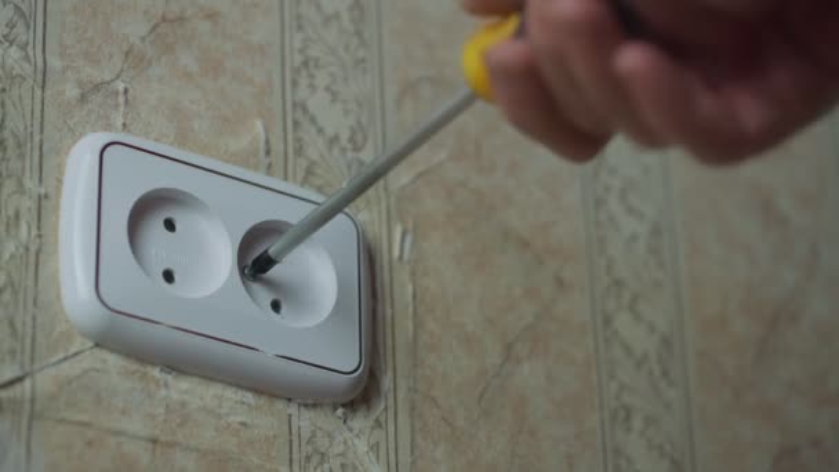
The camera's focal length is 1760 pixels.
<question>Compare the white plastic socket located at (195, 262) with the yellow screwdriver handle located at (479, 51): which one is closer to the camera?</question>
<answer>yellow screwdriver handle</answer>
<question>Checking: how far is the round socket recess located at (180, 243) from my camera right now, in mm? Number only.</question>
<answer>608</answer>
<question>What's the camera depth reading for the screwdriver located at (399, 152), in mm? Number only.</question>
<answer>572</answer>
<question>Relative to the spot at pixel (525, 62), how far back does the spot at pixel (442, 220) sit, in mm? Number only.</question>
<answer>200</answer>
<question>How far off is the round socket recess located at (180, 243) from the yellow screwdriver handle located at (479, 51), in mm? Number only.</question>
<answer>142</answer>
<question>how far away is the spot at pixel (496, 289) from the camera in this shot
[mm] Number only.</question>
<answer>711</answer>
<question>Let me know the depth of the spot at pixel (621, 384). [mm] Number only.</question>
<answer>744</answer>
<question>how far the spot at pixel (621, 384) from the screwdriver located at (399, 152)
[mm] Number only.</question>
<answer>215</answer>
